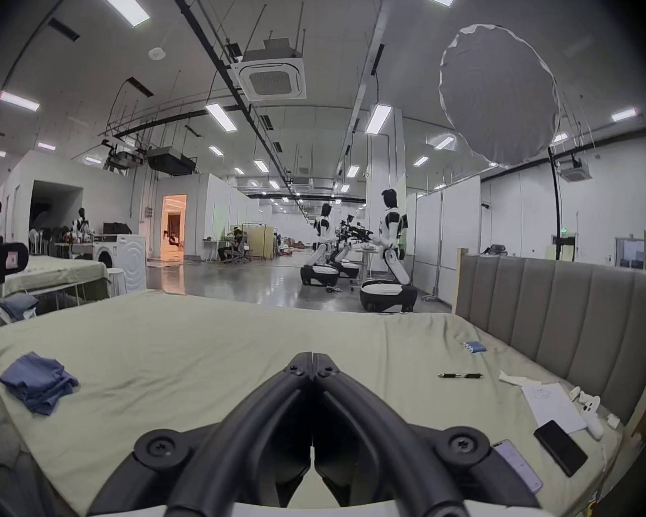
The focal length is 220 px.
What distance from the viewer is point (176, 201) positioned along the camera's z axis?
669.6cm

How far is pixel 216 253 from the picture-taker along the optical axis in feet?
23.67

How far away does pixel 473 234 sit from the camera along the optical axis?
2356mm

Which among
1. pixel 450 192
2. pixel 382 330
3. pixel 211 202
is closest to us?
pixel 382 330

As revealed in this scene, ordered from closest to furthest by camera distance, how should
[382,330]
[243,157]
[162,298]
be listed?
[382,330] < [162,298] < [243,157]

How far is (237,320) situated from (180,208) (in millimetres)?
7823

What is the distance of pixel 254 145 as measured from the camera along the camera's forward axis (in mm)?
7603

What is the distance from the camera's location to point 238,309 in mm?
1014

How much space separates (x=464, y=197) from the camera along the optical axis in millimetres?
2545

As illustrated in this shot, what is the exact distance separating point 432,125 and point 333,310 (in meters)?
7.27

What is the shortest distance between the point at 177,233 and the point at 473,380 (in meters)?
8.62

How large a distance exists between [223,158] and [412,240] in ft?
25.52

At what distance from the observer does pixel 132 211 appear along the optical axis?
5535mm

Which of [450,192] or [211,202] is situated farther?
[211,202]

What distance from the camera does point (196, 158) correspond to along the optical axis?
6.59 metres

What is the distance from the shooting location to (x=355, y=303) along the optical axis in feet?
10.22

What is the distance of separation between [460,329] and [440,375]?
17.81 inches

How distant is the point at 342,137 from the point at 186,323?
26.681 ft

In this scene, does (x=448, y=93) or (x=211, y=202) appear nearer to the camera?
(x=448, y=93)

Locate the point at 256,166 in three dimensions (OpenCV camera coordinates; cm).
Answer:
(-256.6, -364.1, 792.7)

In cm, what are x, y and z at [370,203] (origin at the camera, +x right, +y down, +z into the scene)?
(140.8, -159.6, 620.5)

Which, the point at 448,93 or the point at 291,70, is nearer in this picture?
the point at 448,93

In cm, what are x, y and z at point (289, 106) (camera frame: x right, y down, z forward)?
(-100.6, -491.1, 597.2)
